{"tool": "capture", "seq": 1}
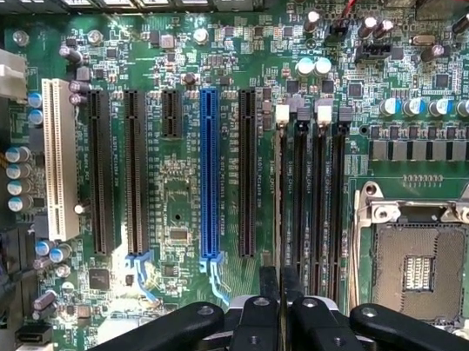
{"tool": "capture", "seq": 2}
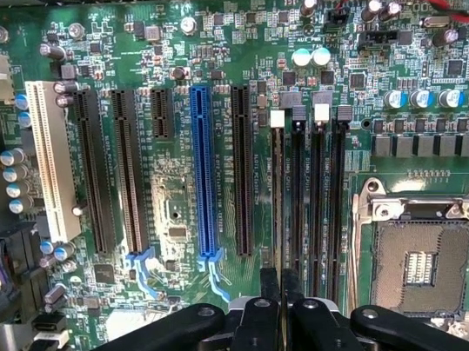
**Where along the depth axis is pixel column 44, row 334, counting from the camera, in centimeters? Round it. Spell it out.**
Twenty-two centimetres.

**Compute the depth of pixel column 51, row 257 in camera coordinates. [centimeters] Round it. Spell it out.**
Twenty centimetres.

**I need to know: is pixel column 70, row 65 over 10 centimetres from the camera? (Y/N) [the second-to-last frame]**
Y.

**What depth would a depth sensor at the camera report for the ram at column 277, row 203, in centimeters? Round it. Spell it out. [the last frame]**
Eighteen centimetres.

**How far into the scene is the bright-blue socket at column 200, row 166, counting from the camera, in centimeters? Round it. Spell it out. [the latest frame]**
Eighteen centimetres.

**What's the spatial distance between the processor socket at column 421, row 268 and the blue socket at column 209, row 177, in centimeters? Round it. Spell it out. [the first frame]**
Thirteen centimetres.

